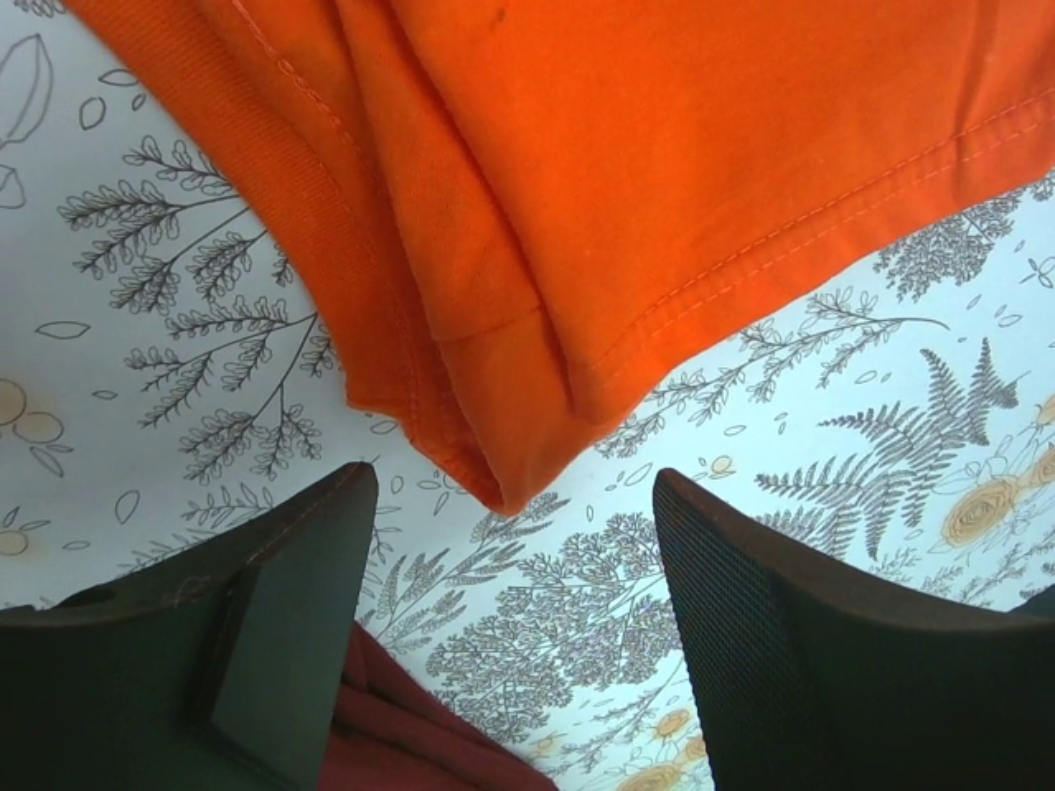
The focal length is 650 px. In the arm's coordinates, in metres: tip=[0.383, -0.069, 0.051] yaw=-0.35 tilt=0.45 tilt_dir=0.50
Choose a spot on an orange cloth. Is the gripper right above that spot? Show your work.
Orange cloth: at (529, 201)
Where the gripper would land: (505, 473)
Gap right in the picture ~ 0.005 m
Gap up in the picture ~ 0.062 m
Picture right, in the arm's axes = (cos(yaw), sin(yaw)) = (cos(-0.35), sin(-0.35)) = (0.939, -0.343)
Picture up, in the arm's axes = (-sin(yaw), cos(yaw)) = (0.343, 0.939)
Move = gap right * picture right + gap up * picture up = 0.005 * (0.939, -0.343) + 0.062 * (0.343, 0.939) = (0.026, 0.057) m
New position = tip + move = (0.383, -0.069) + (0.026, 0.057) = (0.409, -0.012) m
Length of the move = sqrt(0.026**2 + 0.057**2) = 0.063 m
Lined up (within 0.02 m)? 0.063 >= 0.02, so no
